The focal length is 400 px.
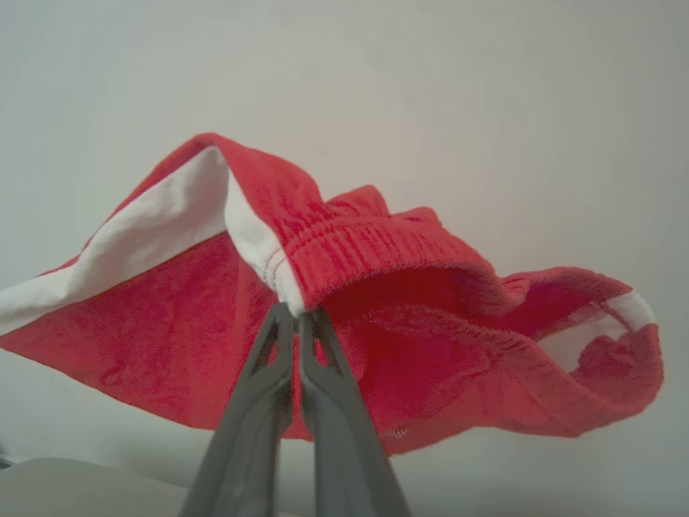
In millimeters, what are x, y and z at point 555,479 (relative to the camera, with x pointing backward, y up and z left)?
(-368, -200, -190)

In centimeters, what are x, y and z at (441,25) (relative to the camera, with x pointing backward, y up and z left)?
(-26.5, 14.9, -6.1)

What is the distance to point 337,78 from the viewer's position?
0.299 m

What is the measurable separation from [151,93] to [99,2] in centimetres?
8.8

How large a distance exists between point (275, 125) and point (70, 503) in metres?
0.484

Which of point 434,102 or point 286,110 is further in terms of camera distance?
point 286,110

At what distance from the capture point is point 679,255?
0.869 ft

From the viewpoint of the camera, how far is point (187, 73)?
0.339 metres

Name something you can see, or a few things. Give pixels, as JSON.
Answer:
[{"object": "garment", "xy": [156, 339]}]

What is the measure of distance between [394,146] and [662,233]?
0.590 ft

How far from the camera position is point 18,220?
0.502 m

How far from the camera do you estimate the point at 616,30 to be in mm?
235

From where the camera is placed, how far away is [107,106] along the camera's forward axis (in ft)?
1.248

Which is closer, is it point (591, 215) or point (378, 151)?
point (591, 215)

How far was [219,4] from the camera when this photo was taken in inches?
12.11

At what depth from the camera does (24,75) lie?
1.310ft

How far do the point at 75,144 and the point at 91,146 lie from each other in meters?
0.023

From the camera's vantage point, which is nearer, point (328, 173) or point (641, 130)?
point (641, 130)
